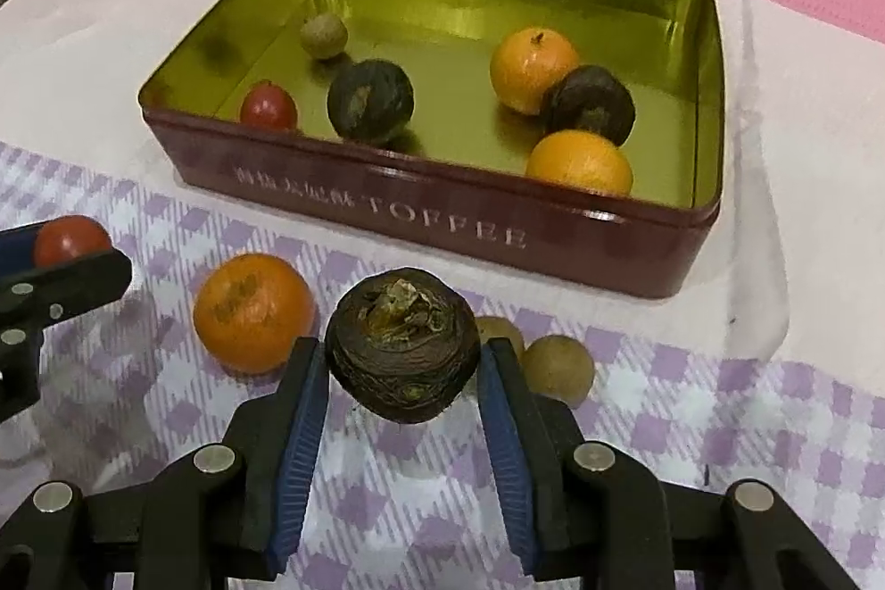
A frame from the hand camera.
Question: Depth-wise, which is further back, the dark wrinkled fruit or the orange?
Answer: The orange.

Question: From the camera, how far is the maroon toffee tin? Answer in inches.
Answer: Roughly 7.5 inches.

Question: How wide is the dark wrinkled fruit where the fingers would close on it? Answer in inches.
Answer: Roughly 1.3 inches.

